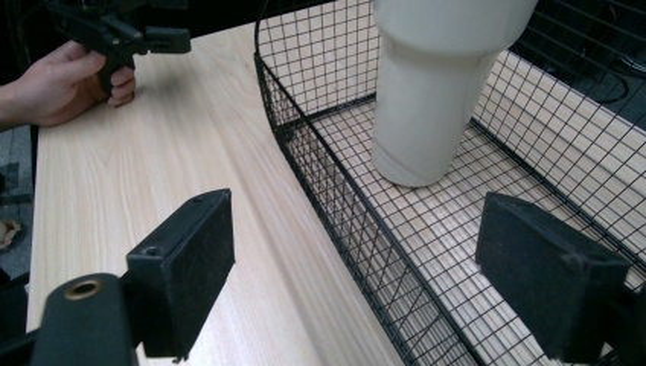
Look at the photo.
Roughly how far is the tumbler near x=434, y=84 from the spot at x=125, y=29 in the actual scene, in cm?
About 29.0 cm.
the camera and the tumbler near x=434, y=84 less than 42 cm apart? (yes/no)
Yes.
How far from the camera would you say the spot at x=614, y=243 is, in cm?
The depth is 27.6 cm.
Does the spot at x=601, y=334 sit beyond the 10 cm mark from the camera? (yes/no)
No.
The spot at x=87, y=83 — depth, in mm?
About 393 mm.
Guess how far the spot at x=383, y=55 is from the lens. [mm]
Roughly 238 mm from the viewpoint.
